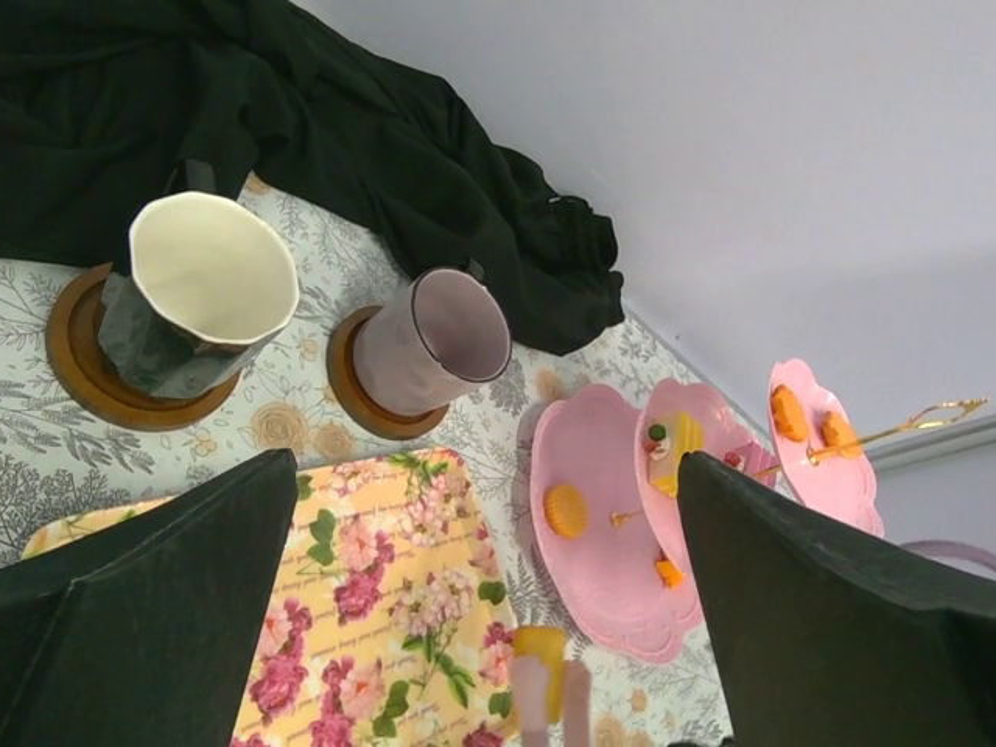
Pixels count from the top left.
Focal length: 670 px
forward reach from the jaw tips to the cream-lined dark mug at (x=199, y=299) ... 8 inches
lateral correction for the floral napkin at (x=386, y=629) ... left
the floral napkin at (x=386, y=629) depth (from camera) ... 17 inches
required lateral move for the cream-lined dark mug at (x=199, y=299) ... left
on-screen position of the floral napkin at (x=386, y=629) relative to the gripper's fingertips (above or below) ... below
